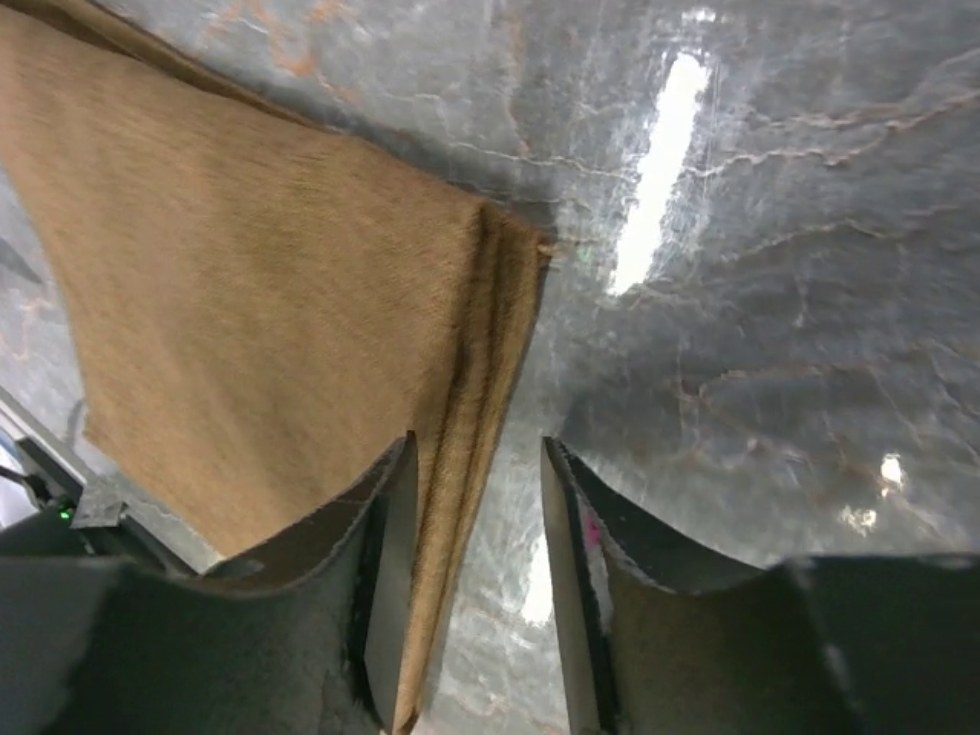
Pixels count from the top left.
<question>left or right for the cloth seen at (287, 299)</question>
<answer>left</answer>
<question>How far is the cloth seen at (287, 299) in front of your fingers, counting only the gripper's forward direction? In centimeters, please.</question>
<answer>5</answer>
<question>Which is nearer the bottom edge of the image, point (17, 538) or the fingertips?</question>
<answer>point (17, 538)</answer>
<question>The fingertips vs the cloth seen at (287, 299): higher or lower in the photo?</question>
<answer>lower</answer>
